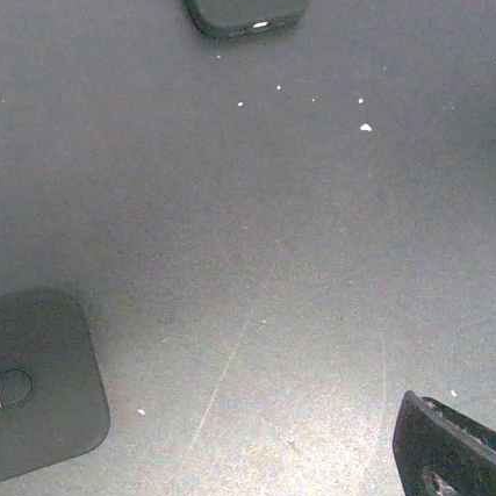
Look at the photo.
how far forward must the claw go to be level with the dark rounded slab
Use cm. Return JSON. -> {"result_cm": 23.3}
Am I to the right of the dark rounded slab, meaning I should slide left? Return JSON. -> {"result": false}
